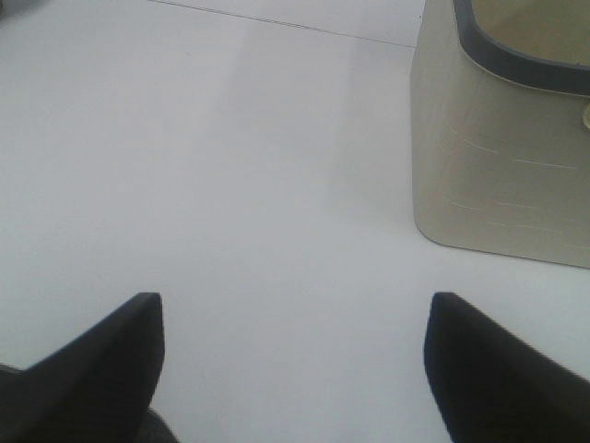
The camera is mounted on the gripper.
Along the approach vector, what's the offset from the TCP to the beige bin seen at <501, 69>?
Approximately 8.4 inches
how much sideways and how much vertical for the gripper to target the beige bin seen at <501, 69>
Right by 5.5 inches, up by 1.8 inches
